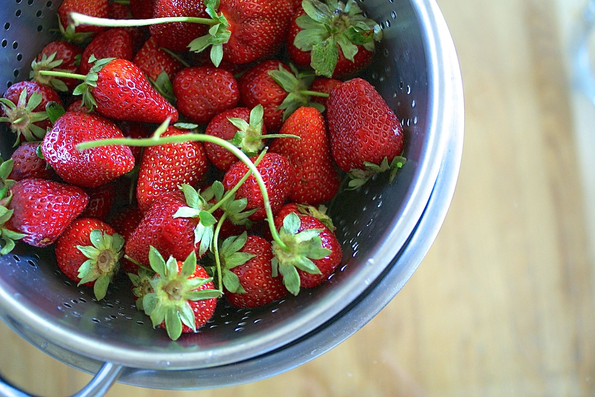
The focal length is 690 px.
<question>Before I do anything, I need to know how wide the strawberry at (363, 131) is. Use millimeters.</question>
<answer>Approximately 30 millimeters.</answer>
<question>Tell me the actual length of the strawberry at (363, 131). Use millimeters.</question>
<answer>Roughly 47 millimeters.</answer>
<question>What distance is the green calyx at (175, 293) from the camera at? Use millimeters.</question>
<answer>It's about 278 millimeters away.</answer>
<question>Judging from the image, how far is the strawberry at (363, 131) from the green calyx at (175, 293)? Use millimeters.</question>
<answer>~104 millimeters</answer>
